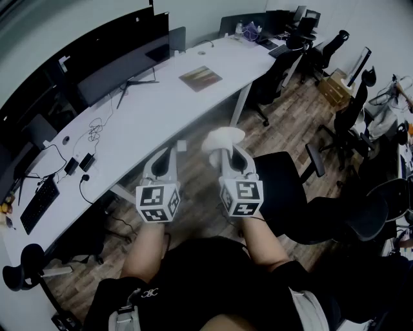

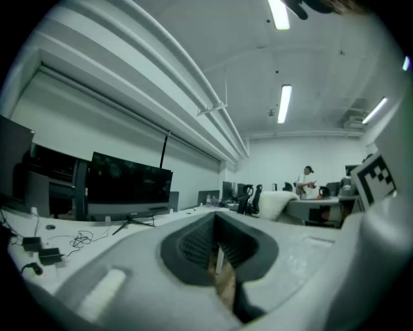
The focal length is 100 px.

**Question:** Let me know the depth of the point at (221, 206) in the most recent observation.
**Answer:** Roughly 4.3 feet.

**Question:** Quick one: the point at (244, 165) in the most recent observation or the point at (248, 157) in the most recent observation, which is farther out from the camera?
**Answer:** The point at (244, 165) in the most recent observation.

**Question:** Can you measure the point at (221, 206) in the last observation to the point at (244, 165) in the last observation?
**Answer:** Roughly 5.8 feet.

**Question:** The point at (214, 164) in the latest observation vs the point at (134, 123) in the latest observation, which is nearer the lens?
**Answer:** The point at (134, 123) in the latest observation.

